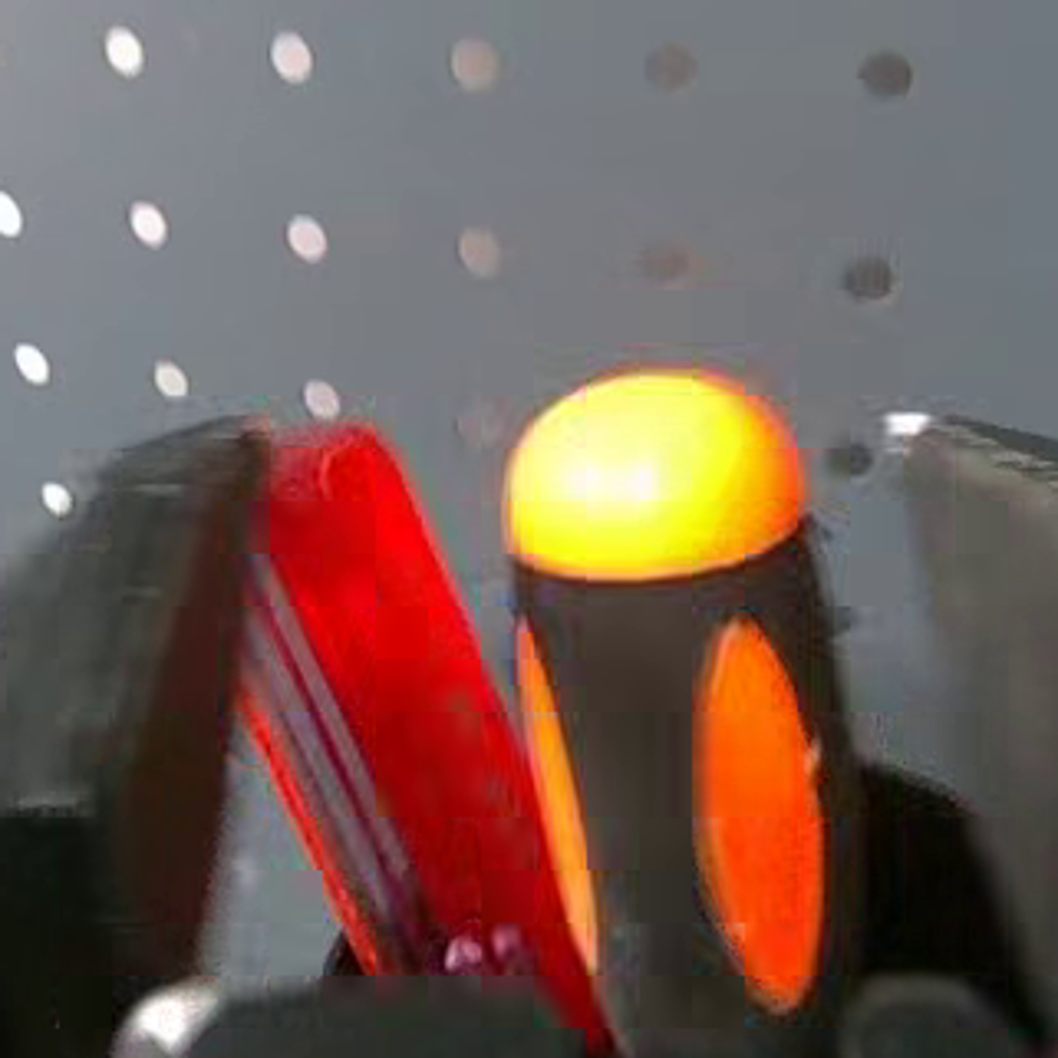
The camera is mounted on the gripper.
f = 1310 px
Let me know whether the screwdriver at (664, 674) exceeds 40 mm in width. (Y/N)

N

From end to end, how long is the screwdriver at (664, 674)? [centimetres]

Taking its longest dimension, the screwdriver at (664, 674) measures about 5 cm.

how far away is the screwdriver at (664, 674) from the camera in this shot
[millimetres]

The distance from the camera to the screwdriver at (664, 674) is 99 mm.

